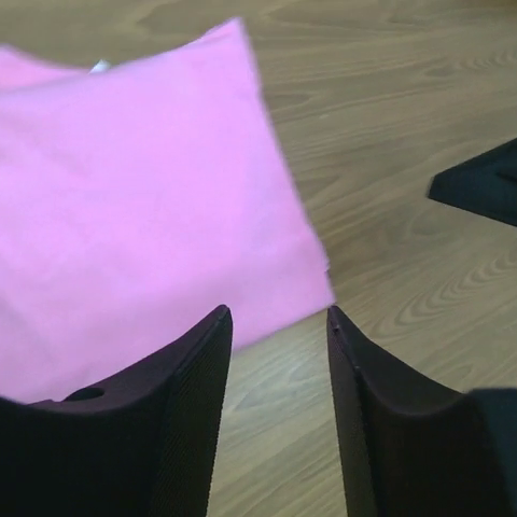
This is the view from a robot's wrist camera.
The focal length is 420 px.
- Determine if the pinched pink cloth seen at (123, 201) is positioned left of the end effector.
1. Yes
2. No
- 1.
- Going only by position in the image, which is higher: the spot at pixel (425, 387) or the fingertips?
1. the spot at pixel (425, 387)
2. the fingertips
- 2.
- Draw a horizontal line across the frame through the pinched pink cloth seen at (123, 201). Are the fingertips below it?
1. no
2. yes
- 2.
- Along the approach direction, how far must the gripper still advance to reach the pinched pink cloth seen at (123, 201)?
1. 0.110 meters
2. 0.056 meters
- 1.
